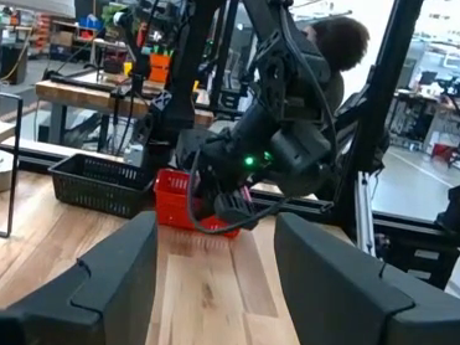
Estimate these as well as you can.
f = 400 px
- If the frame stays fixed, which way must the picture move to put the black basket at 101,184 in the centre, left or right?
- right
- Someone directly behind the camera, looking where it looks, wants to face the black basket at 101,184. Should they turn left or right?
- left
